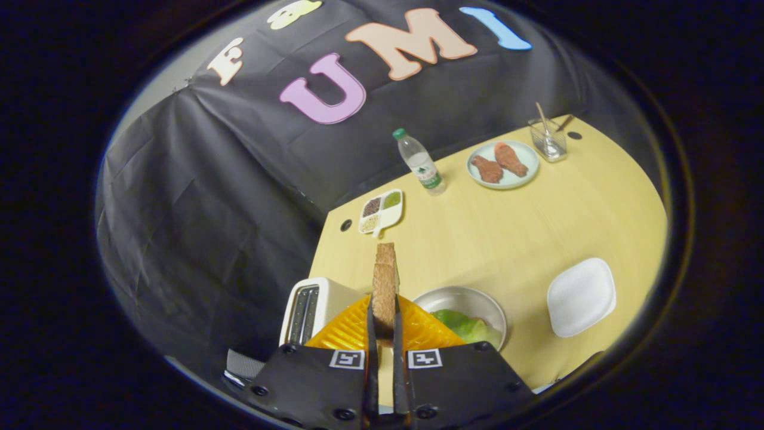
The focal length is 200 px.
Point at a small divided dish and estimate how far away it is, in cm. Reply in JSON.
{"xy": [383, 208], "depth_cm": 63.1}
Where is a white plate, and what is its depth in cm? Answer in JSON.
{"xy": [510, 181], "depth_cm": 42.5}
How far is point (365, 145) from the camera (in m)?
0.75
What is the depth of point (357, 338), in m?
0.09
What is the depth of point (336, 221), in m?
0.80
